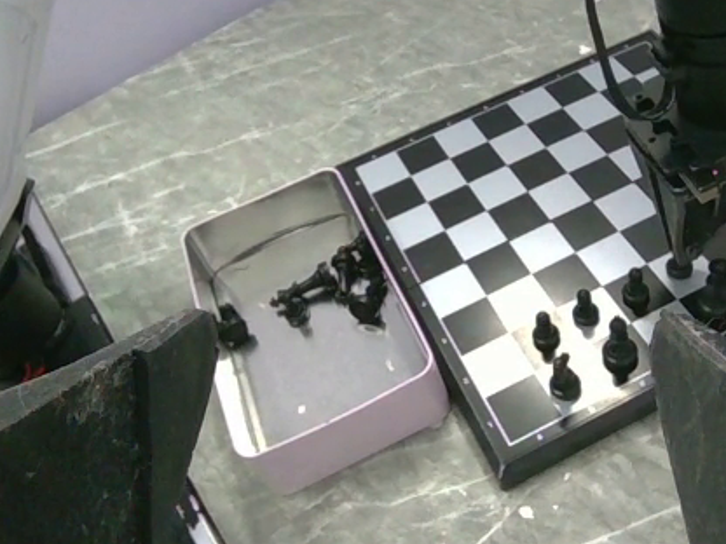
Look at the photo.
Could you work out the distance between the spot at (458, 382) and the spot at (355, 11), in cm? 45.4
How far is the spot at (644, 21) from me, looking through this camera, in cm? 61.5
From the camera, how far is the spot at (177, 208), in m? 0.625
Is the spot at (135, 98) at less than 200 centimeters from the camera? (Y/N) Y
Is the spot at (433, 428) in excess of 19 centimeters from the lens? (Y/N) Y
